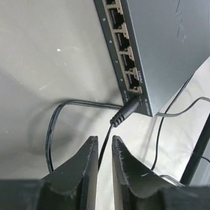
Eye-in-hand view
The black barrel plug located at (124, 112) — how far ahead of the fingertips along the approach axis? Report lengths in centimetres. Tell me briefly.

2.2 centimeters along the approach axis.

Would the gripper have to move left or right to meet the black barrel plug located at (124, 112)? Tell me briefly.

Right, I think.

